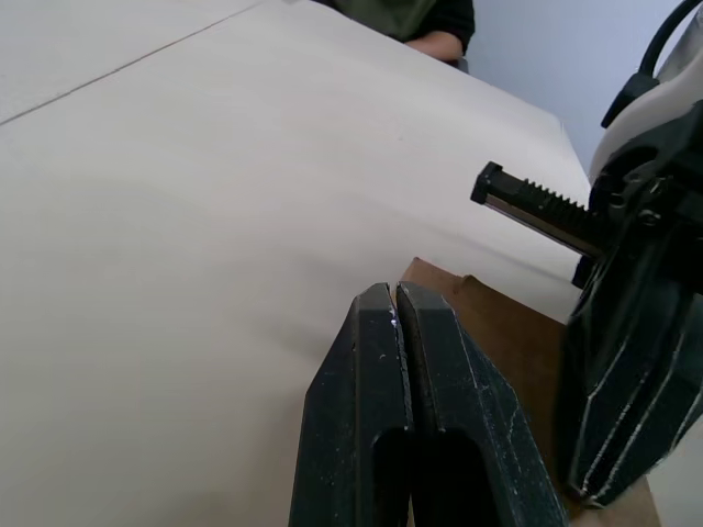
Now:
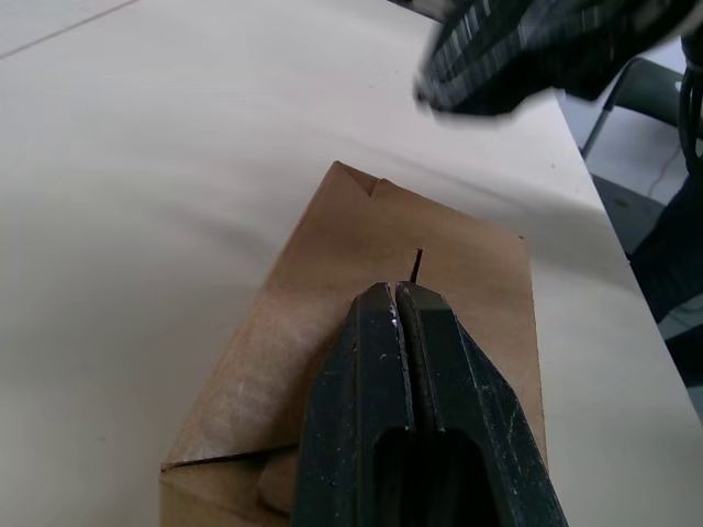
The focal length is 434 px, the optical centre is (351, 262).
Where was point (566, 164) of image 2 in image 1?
hidden
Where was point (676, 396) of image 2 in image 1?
out of view
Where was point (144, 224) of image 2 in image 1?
[189, 300]
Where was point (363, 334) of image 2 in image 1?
on the gripper
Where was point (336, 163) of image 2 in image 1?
[416, 259]
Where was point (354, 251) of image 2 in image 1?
hidden
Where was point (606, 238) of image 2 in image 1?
hidden
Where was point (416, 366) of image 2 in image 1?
on the gripper
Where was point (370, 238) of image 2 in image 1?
hidden
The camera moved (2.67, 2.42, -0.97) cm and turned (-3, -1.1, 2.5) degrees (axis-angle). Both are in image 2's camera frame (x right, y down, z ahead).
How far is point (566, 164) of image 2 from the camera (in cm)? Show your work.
In image 1: hidden, so can't triangulate
Estimated depth ≈ 35.6 cm
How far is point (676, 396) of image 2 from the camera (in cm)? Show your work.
In image 1: out of view, so can't triangulate
Estimated depth ≈ 19.2 cm
